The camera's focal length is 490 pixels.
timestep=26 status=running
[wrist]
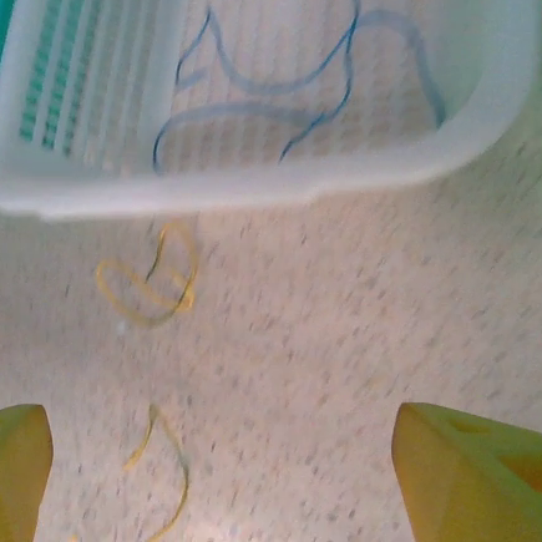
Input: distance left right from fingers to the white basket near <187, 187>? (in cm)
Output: left 1.2 centimetres
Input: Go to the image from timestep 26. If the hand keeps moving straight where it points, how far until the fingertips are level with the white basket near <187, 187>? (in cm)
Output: ~11.1 centimetres
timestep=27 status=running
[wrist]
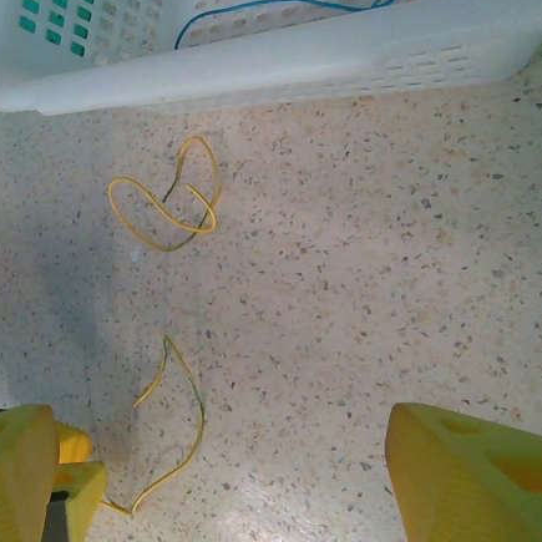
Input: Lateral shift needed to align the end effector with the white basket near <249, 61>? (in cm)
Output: right 0.9 centimetres
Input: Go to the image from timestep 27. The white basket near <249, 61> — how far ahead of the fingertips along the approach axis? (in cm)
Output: ~8.1 centimetres
